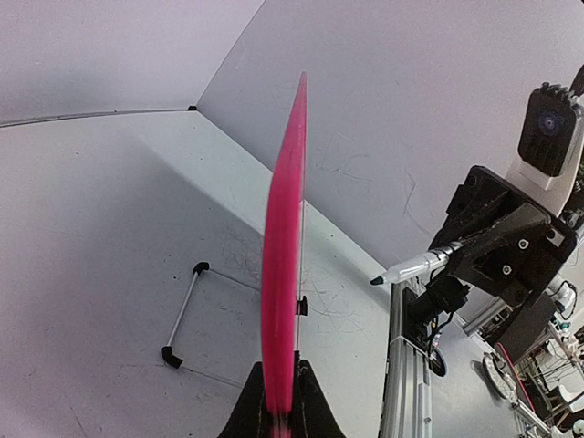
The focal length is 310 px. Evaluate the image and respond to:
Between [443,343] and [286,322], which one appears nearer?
[286,322]

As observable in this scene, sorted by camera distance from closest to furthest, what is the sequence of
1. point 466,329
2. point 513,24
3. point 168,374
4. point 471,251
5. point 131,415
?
point 471,251
point 131,415
point 168,374
point 513,24
point 466,329

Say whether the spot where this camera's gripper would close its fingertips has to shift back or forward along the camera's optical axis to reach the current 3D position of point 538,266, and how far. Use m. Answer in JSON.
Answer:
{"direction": "forward", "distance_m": 0.068}

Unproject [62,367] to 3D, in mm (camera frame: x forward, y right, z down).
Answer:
(199, -192, 134)

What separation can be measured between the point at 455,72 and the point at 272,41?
0.489 m

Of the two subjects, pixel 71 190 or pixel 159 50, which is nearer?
pixel 71 190

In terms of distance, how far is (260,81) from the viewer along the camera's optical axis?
80.4 centimetres

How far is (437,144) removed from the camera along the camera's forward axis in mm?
696

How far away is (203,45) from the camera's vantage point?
0.688 meters

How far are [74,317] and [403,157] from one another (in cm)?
74.4

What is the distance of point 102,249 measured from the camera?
323 mm

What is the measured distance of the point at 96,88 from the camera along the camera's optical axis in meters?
0.504

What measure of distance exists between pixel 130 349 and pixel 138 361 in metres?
0.015

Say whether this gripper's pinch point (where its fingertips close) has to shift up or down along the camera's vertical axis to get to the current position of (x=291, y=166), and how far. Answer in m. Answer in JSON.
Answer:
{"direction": "up", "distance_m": 0.062}

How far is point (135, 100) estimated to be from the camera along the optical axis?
636mm

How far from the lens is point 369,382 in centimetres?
42.0

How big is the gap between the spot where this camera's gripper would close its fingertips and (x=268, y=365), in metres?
0.035

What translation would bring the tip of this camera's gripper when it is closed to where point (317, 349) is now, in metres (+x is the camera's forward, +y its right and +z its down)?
(0.326, 0.047, 0.145)

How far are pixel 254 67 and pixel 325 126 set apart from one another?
0.264 meters

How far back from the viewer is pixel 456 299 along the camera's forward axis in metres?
0.564

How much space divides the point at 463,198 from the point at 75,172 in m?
0.475

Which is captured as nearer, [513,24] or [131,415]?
[131,415]

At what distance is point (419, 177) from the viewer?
0.733 meters

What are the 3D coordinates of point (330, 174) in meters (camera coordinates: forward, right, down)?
(0.809, 0.123, -0.102)

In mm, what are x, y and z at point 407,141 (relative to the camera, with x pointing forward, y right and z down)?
(720, 307, -178)

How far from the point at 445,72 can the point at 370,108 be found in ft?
0.712

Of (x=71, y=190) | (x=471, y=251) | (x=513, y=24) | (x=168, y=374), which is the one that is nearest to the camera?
(x=471, y=251)
